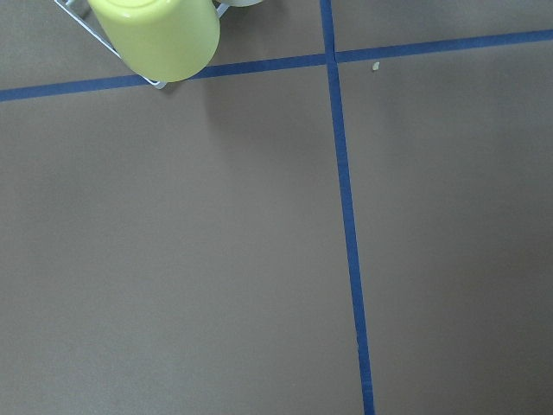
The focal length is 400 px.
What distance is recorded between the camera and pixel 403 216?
14.55 inches

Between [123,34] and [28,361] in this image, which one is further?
[28,361]

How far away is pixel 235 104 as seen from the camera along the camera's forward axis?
0.364 metres

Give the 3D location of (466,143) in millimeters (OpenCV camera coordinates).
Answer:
(173, -61, 368)

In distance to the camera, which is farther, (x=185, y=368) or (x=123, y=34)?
(x=185, y=368)

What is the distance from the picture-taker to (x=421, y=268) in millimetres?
372

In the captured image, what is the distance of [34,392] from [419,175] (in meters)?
0.410

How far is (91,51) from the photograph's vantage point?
0.361 m

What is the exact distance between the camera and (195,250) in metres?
0.369

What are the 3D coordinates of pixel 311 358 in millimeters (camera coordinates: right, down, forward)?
(32, 138, 374)

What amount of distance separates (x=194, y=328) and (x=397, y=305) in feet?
0.620

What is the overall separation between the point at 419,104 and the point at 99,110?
0.951ft

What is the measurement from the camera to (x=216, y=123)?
36.5 centimetres

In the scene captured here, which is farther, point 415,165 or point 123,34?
point 415,165

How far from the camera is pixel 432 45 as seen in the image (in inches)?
14.33

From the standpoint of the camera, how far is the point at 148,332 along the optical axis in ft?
1.219

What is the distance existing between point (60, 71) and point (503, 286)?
0.450 meters

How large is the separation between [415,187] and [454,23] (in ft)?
0.499

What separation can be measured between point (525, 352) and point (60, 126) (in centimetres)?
47.8

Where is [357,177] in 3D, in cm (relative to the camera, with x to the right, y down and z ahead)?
(7.3, -2.9, 36.8)

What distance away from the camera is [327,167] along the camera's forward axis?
367 mm
